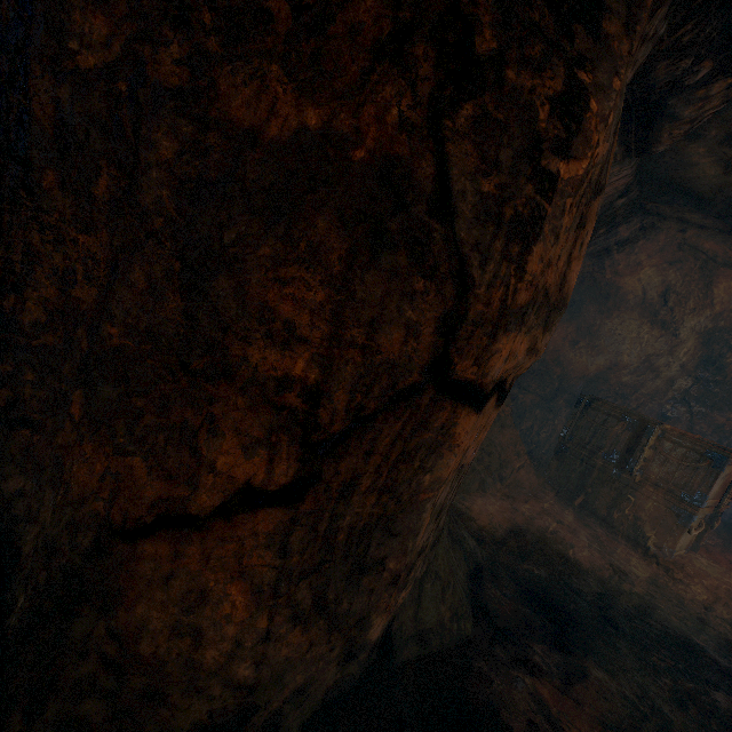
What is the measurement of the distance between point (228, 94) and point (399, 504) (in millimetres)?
1706

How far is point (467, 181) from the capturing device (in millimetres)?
1213

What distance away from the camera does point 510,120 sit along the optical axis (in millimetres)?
1221

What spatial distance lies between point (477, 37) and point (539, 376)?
8.95m

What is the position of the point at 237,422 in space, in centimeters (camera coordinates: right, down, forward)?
(-45, 20, 127)

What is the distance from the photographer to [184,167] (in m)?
1.37

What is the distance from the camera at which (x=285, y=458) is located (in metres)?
1.26

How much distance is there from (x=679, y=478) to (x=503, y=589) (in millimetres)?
4074

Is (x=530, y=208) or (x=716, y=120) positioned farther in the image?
(x=716, y=120)

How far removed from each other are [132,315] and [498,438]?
5558mm

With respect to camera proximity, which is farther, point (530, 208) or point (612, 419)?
point (612, 419)

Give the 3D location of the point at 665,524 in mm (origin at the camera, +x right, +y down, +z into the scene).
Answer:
(4309, 2282, 5273)

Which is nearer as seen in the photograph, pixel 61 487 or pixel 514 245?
pixel 514 245

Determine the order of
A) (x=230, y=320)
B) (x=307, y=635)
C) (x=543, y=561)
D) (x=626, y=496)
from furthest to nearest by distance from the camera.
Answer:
1. (x=626, y=496)
2. (x=543, y=561)
3. (x=307, y=635)
4. (x=230, y=320)

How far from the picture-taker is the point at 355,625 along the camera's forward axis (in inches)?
63.7

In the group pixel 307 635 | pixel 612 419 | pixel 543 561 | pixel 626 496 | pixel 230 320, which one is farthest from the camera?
pixel 612 419

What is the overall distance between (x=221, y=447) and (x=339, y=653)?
1117 mm

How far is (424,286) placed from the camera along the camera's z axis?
1.23 meters

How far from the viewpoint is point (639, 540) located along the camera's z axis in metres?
5.45

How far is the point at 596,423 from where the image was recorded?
621cm

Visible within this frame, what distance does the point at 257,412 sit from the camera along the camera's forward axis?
4.14 ft

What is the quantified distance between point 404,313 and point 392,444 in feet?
1.64

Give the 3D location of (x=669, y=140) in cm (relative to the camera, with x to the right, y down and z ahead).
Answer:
(321, -239, 387)
